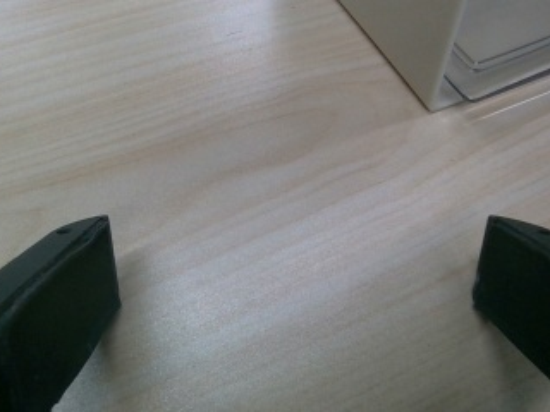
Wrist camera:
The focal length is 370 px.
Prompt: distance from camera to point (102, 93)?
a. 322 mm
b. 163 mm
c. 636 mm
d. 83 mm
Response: b

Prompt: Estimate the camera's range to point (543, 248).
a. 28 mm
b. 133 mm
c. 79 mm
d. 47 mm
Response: c

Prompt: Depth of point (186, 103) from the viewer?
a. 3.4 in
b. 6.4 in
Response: b

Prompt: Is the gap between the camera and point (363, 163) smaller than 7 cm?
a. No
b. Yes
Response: a

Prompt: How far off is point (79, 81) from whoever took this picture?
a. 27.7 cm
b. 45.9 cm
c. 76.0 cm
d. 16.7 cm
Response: d

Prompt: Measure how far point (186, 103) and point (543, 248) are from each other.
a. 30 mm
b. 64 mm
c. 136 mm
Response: c

